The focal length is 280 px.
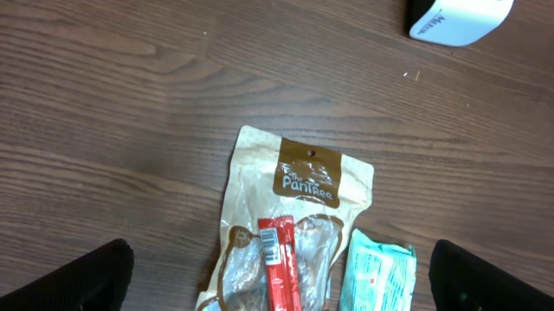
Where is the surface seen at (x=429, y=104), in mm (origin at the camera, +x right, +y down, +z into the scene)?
(184, -64, 340)

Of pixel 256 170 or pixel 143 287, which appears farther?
pixel 256 170

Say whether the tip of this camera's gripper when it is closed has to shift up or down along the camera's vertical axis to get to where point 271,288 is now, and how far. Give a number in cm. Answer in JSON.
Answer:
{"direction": "down", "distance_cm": 8.9}

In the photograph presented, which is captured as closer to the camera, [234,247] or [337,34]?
[234,247]

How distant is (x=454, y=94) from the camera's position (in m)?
0.349

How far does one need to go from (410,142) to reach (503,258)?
20.1 cm

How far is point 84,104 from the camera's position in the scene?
0.255m

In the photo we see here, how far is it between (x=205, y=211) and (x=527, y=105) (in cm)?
43.7

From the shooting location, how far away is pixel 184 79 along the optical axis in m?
0.276

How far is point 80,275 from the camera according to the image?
6.9 cm

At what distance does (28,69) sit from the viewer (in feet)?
0.807

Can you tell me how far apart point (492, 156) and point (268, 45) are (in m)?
0.316

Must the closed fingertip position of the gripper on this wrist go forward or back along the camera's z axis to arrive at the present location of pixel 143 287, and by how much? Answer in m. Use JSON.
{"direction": "back", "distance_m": 0.022}

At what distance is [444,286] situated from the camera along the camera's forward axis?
0.083 m

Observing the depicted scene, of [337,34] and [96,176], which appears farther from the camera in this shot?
[337,34]

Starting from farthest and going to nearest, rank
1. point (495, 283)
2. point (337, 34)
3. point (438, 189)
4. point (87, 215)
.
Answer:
point (438, 189), point (337, 34), point (87, 215), point (495, 283)

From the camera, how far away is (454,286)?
79mm

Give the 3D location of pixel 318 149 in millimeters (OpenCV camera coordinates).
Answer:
(42, -8, 302)

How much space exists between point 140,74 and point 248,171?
0.453 feet

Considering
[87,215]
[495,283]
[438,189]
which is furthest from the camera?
[438,189]

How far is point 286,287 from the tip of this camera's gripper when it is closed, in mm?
185

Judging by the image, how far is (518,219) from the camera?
1.200 feet

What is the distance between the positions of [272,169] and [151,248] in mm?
136

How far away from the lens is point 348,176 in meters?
0.297

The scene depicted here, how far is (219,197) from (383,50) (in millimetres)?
251

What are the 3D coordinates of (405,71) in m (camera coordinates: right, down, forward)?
(0.151, -0.102, 0.334)

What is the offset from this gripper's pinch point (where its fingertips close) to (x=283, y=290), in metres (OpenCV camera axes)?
(0.005, 0.090, 0.162)
